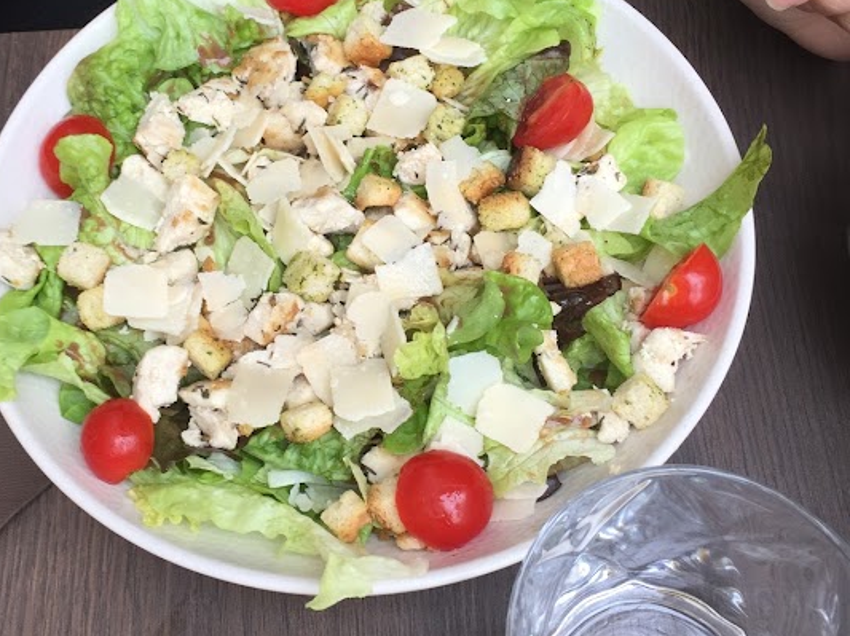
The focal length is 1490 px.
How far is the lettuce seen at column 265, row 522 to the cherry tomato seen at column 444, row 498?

about 5.8 cm

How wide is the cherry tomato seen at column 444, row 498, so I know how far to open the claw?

about 3.0 cm

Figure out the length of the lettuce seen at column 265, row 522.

about 9.3 cm

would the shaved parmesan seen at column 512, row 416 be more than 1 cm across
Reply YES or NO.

YES

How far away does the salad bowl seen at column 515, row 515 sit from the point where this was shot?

about 46.0 cm

